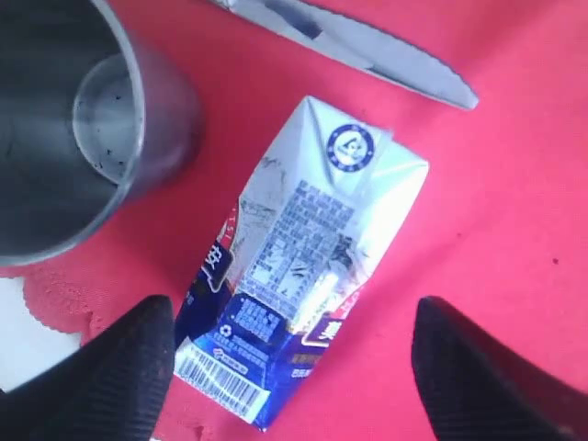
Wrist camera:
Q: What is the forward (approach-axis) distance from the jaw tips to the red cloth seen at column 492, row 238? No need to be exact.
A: The red cloth seen at column 492, row 238: 2 inches.
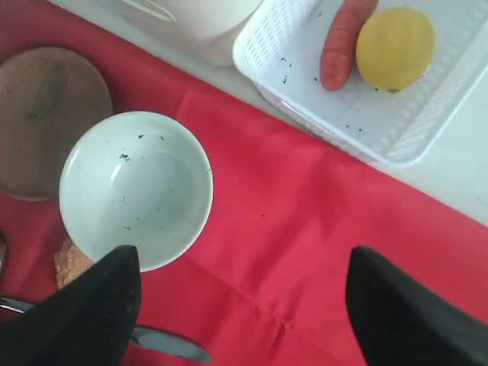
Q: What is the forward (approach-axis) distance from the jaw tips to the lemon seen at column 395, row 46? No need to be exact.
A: The lemon seen at column 395, row 46: 8 inches.
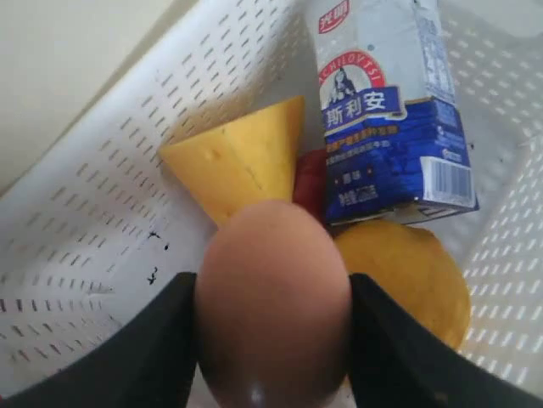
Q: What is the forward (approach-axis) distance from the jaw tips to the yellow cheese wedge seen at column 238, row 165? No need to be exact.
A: The yellow cheese wedge seen at column 238, row 165: 2 inches.
